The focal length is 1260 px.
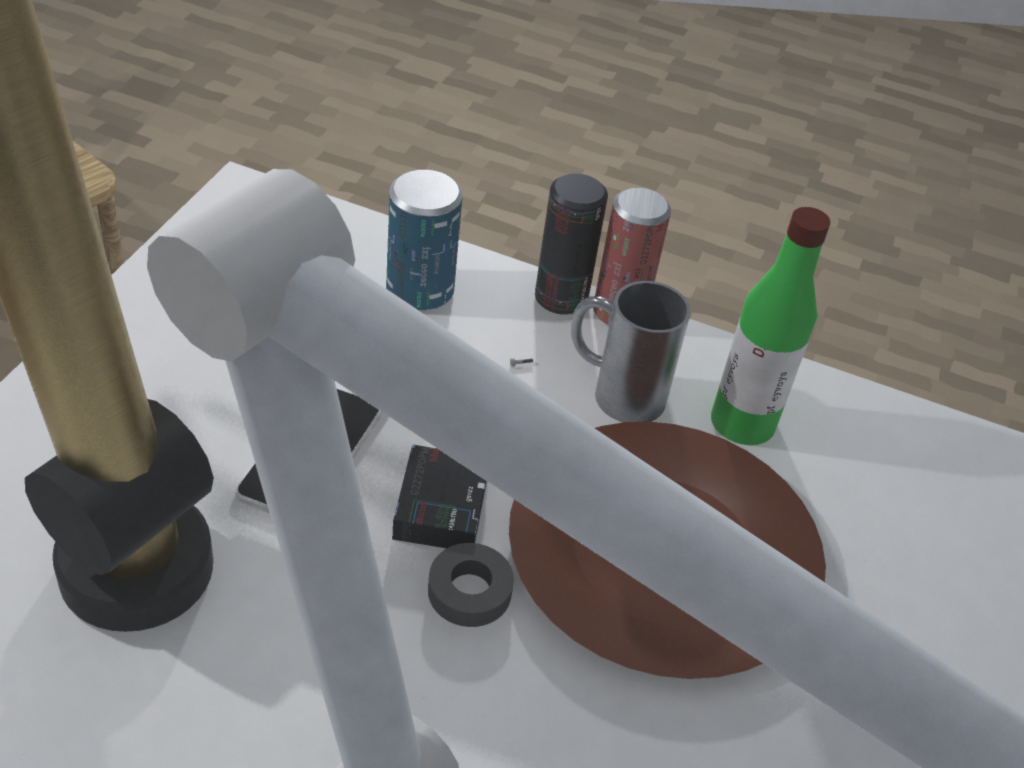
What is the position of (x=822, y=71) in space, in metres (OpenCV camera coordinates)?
(0.827, -0.832, 3.347)

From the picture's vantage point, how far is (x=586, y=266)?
3.851 feet

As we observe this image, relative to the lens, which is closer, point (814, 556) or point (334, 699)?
point (334, 699)

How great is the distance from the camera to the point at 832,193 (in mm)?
2958

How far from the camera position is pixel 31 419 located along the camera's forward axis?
1.06 m

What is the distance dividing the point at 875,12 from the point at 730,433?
2834 millimetres

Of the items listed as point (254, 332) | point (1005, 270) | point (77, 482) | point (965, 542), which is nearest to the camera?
point (254, 332)

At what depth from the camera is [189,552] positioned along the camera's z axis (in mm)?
936

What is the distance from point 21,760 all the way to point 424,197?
0.56m

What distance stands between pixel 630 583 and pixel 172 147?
2.14 meters

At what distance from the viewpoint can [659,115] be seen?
122.82 inches

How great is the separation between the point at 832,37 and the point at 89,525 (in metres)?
3.08

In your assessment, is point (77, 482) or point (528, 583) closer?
point (77, 482)

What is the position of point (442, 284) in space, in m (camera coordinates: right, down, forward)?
(-0.065, -0.093, 1.180)

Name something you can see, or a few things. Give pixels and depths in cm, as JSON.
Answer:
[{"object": "can", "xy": [632, 242], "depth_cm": 113.0}]

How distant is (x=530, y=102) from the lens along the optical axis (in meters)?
3.10

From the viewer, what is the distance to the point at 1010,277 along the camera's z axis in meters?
2.80

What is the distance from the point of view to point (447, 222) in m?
1.13
